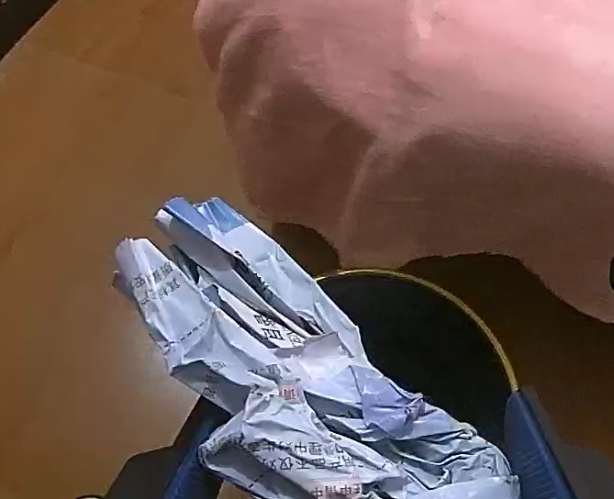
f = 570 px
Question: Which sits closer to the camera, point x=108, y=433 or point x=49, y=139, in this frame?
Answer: point x=108, y=433

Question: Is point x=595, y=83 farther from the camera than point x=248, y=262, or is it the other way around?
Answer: point x=595, y=83

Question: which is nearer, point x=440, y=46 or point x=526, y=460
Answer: point x=526, y=460

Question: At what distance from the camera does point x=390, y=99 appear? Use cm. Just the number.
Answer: 37

